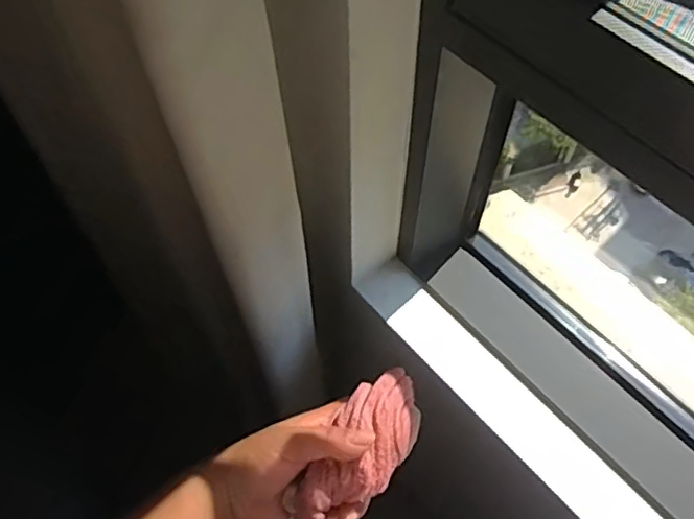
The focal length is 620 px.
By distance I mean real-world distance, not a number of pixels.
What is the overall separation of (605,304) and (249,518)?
605 millimetres

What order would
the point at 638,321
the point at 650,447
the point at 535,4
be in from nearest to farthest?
the point at 535,4
the point at 650,447
the point at 638,321

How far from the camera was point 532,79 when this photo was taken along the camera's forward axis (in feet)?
1.623

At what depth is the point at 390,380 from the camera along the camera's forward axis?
409 mm

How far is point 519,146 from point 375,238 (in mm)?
296

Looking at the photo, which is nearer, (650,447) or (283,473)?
(283,473)

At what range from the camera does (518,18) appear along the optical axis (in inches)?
17.96

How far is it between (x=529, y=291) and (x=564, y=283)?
10.0cm

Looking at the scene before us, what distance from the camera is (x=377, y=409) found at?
0.398m

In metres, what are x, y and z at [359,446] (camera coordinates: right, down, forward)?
(0.007, 0.114, 0.379)

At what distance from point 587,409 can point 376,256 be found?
1.098 ft

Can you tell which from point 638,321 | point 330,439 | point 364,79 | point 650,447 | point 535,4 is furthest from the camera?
point 638,321

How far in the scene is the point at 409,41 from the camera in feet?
1.713

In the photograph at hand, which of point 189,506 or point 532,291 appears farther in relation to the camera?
point 532,291

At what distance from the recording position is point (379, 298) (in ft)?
2.605

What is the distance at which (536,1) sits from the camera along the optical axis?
43.8cm

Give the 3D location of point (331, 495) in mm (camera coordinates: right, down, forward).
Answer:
(-10, 150, 395)

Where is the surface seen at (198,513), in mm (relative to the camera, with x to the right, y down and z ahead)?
(-94, 161, 393)

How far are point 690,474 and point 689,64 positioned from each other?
52.8cm

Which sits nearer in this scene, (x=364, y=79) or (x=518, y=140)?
(x=364, y=79)

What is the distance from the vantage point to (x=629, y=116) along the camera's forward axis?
82.2 centimetres

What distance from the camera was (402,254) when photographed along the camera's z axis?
2.654 ft

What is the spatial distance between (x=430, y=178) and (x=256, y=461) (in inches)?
18.30
